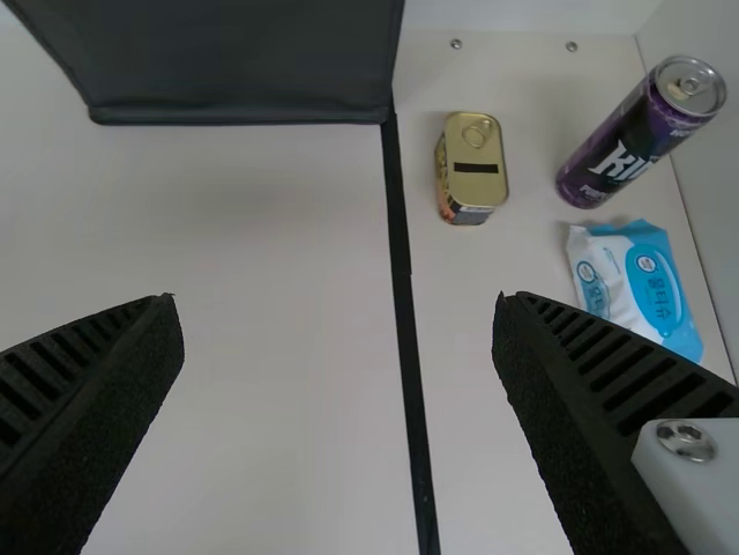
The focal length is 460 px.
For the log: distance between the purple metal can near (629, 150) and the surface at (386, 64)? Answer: Roughly 8.8 inches.
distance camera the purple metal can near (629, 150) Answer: Roughly 14.7 inches.
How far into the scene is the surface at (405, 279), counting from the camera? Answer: Roughly 17.0 inches.
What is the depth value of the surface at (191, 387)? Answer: Roughly 15.1 inches.
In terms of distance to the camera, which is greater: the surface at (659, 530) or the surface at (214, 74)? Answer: The surface at (214, 74).
